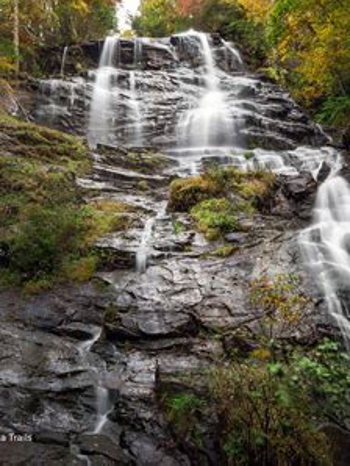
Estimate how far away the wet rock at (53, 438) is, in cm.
422.7
